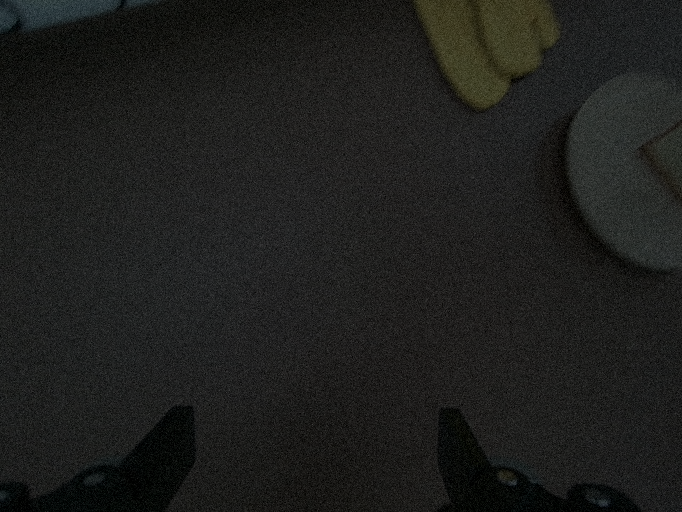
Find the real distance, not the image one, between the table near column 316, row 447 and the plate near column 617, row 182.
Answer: Approximately 566 millimeters.
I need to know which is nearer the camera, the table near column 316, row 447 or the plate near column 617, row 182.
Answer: The table sits closer.
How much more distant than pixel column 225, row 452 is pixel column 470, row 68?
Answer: Around 147 millimeters deeper.
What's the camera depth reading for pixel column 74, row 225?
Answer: Approximately 440 millimeters.
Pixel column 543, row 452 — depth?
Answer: About 534 millimeters from the camera.
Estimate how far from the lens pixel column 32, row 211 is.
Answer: Around 432 millimeters.
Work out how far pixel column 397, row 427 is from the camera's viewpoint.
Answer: I'd estimate 489 millimeters.
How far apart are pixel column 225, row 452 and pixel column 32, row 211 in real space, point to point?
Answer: About 326 millimeters apart.
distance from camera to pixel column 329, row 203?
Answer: About 516 millimeters from the camera.
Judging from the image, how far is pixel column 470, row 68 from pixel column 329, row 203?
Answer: About 290 millimeters.
